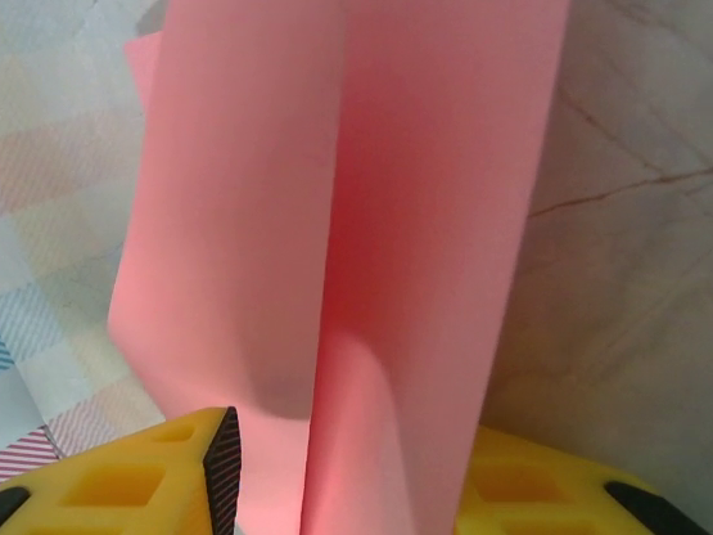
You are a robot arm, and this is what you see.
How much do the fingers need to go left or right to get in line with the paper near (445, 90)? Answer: Approximately 1.5 cm right.
